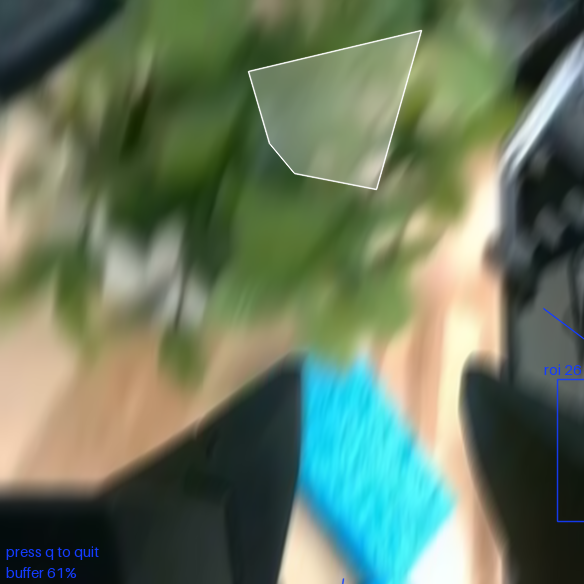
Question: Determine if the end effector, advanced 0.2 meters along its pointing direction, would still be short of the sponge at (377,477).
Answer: No.

